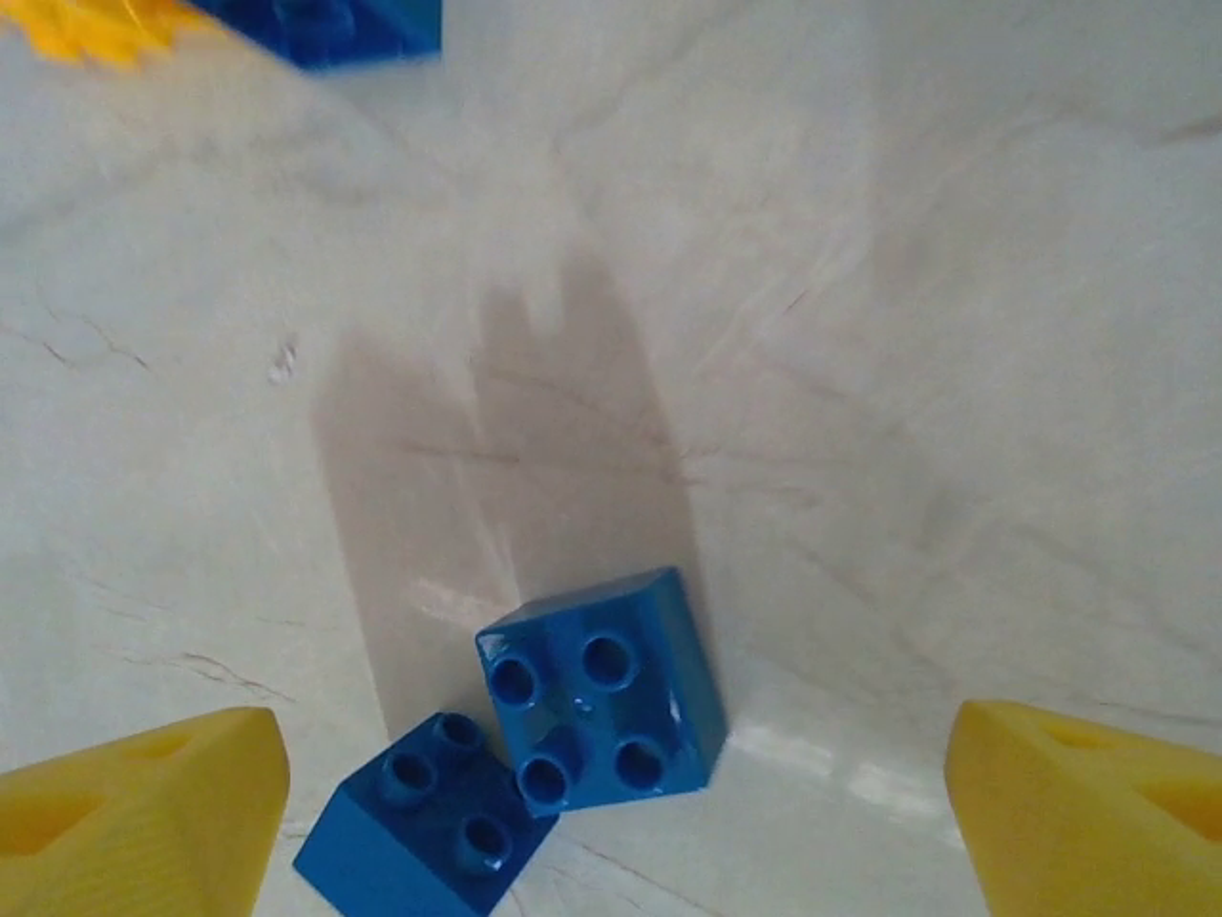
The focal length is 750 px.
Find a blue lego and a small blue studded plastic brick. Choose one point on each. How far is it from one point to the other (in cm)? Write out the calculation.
Blue lego: pixel (312, 33), depth ~ 13.0 cm
Small blue studded plastic brick: pixel (600, 679), depth ~ 11.1 cm
Difference across the image ~ 11.8 cm
Depth difference = 13.0 - 11.1 = 1.9 cm
Total distance = sqrt(difference across the image**2 + depth difference**2) = sqrt(11.8**2 + 1.9**2) = 12.0 cm
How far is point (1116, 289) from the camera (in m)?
0.11
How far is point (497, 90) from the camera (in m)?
0.13
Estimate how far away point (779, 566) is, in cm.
12.4
